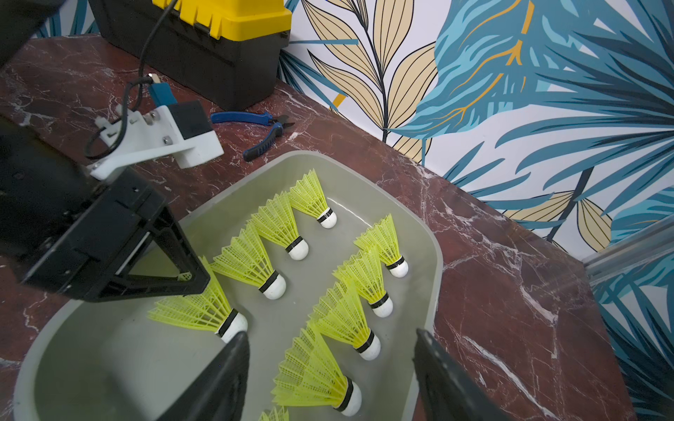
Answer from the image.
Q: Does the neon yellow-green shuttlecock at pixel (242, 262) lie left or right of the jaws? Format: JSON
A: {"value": "left"}
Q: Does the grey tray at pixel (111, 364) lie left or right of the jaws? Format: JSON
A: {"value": "left"}
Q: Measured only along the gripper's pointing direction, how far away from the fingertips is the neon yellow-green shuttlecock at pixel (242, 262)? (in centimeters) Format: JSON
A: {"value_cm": 13.2}
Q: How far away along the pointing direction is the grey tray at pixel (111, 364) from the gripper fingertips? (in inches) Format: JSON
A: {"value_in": 2.3}
